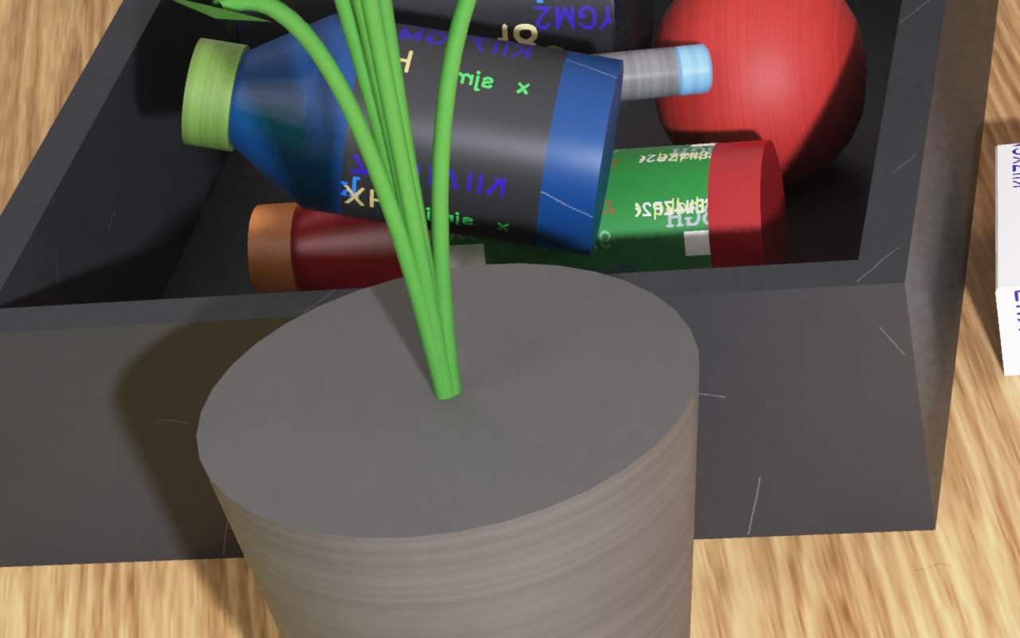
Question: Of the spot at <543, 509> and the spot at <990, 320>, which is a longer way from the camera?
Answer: the spot at <990, 320>

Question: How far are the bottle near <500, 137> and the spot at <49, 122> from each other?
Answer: 306 mm

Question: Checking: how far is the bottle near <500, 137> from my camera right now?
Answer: 986 mm

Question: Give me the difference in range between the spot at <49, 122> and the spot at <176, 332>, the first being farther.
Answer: 290 mm

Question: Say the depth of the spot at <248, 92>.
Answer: 1003 mm

